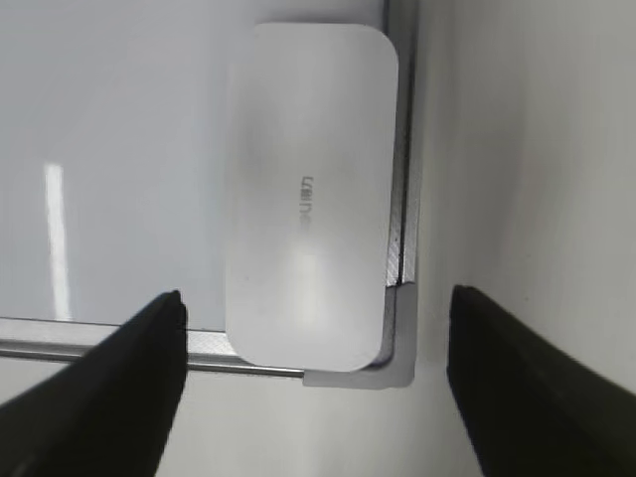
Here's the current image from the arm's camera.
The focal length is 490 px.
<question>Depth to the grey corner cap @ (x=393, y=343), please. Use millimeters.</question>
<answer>210 mm.</answer>
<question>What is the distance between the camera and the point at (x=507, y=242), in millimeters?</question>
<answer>214 mm.</answer>
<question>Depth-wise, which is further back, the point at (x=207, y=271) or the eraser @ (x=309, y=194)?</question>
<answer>The point at (x=207, y=271).</answer>
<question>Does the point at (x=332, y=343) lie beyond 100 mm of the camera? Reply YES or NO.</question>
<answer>YES.</answer>
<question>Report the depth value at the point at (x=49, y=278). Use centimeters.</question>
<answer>22.9 cm.</answer>
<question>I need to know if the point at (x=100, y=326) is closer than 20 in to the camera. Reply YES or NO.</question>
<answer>YES.</answer>
